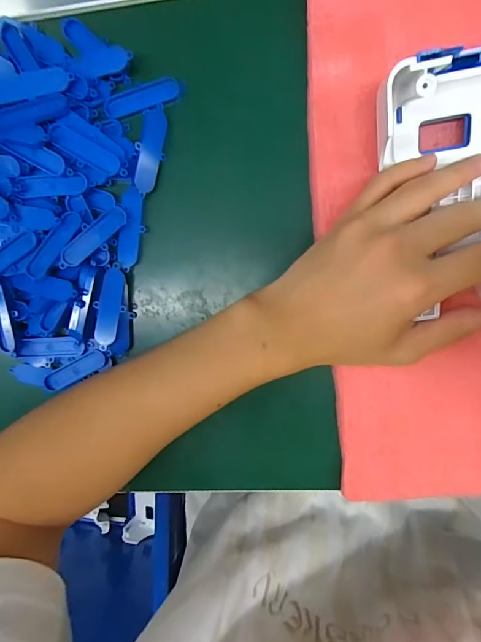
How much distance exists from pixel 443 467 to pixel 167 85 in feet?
1.033

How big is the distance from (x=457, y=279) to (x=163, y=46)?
231 mm

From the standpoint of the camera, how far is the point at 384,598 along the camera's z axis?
0.300m

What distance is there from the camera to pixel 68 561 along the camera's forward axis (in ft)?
2.646

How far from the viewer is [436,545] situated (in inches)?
13.51

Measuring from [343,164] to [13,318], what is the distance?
0.244 m

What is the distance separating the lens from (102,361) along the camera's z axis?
0.917ft

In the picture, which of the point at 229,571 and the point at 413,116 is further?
the point at 229,571

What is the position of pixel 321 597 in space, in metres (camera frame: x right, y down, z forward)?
(0.058, 0.199, 0.280)

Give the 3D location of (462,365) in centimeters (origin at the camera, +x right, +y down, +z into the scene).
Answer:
(14.3, 2.9, 25.0)

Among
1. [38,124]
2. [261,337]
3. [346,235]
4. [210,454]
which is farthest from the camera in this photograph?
[210,454]

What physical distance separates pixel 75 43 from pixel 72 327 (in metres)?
0.187

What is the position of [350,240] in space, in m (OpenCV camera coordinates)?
(0.057, -0.041, 0.201)

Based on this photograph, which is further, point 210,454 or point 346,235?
point 210,454

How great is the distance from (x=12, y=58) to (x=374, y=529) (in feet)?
1.489

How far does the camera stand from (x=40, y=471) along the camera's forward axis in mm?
234

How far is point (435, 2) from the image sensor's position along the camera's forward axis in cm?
22.6

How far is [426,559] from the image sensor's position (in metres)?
0.332

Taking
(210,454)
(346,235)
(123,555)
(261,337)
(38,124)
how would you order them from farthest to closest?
(123,555), (210,454), (38,124), (261,337), (346,235)

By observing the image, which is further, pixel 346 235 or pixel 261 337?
pixel 261 337

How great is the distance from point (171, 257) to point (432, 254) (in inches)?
6.46

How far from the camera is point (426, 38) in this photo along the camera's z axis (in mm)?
230

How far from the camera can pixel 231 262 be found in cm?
26.7
